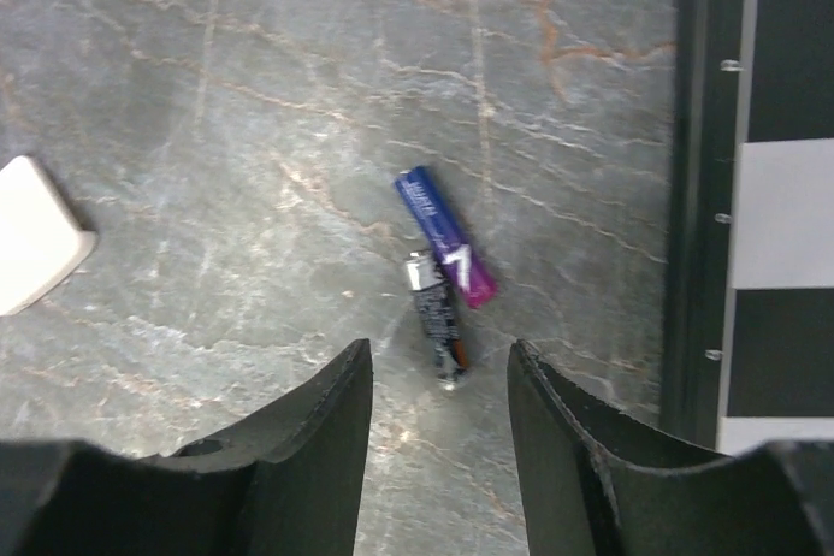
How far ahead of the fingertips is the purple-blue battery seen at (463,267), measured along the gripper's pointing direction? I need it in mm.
17mm

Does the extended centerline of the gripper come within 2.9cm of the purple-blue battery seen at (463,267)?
Yes

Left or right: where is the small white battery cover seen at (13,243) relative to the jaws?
Left

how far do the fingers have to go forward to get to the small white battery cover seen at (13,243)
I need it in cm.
3.6cm

